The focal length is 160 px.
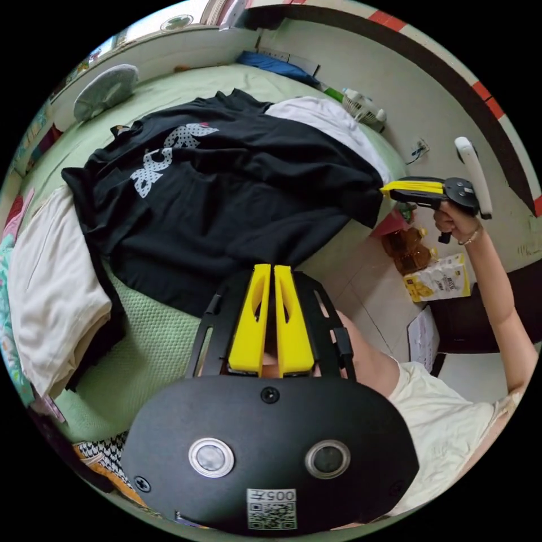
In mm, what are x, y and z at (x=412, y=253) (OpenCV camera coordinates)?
(1048, -160, 918)

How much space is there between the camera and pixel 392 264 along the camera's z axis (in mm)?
1087

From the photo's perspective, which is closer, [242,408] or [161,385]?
[242,408]

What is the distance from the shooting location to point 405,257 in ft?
3.23

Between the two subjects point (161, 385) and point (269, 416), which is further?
point (161, 385)

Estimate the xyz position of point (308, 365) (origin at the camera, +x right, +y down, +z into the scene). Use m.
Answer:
(0.015, 0.040, 0.062)

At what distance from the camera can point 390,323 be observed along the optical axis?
991 millimetres

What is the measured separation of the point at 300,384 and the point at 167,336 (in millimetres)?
234

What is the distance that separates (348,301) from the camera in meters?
0.90

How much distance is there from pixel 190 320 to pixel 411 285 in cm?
153.2

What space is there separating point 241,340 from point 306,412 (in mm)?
43

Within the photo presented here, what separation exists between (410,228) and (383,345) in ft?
2.83

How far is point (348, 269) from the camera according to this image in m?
0.93

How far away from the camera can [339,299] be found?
0.88 metres

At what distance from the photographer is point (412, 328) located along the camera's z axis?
1020 millimetres

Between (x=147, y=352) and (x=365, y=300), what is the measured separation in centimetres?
110.2

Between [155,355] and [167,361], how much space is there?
0.89 inches

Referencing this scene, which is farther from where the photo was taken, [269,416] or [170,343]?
[170,343]

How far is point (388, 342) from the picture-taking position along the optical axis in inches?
38.13

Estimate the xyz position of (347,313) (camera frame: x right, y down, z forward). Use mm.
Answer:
(450, 234, 888)

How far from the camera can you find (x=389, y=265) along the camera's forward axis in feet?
3.52
